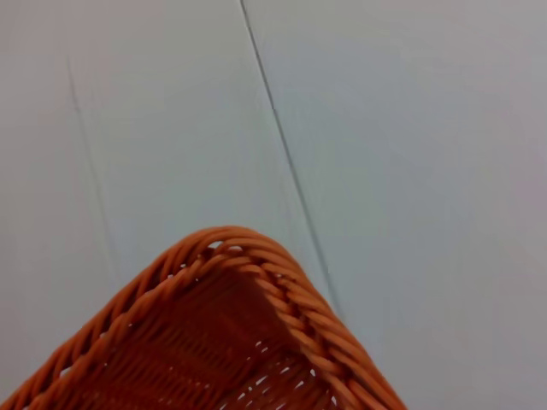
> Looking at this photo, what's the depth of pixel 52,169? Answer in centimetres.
I'd estimate 44.9 cm.
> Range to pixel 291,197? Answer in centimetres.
Around 38.9 cm.
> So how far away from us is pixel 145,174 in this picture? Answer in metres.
Around 0.425 m.
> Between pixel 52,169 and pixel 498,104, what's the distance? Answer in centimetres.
I'd say 36.4 cm.
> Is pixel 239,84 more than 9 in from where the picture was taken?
yep
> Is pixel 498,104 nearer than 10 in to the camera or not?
nope
